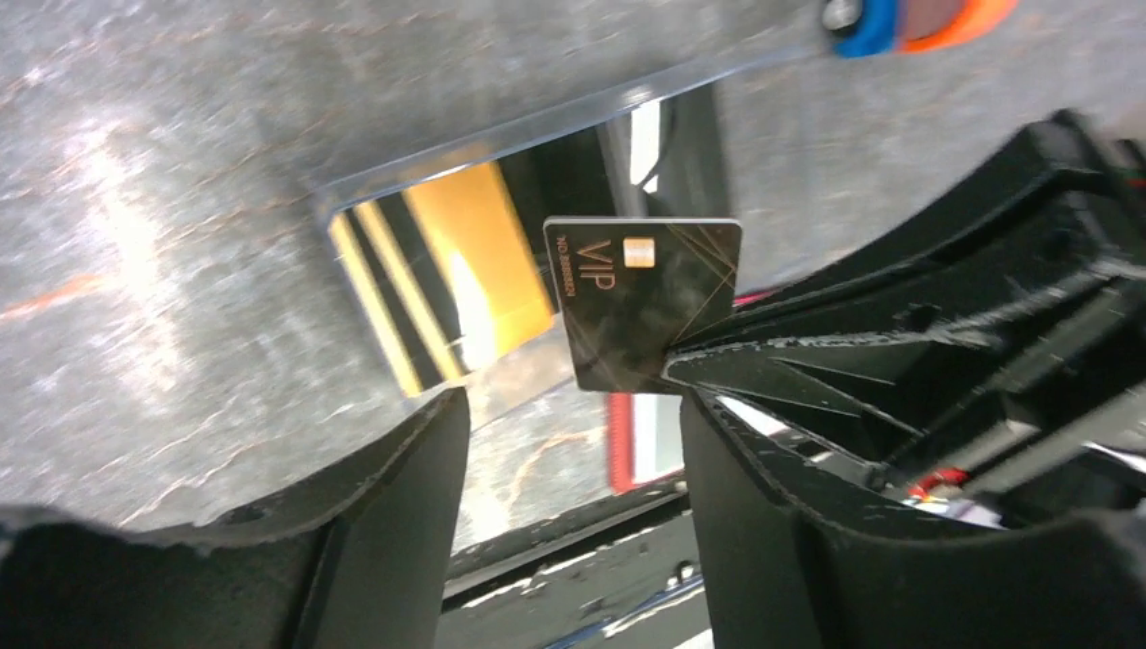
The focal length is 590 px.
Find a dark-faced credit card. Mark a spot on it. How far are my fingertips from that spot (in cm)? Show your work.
Where the fingertips would meet: at (574, 399), depth ≈ 14.9 cm
Dark-faced credit card: at (642, 269), depth ≈ 17.4 cm
Ahead = object depth - fingertip depth = 17.4 - 14.9 = 2.5 cm
Right of the fingertips ≈ 2.0 cm
Down from the fingertips ≈ -3.5 cm
Distance = √(ahead² + right² + down²) = √(2.5² + 2.0² + (-3.5)²) = 4.7 cm
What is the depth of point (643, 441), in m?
0.333
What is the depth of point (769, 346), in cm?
17.7
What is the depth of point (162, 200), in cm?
20.1
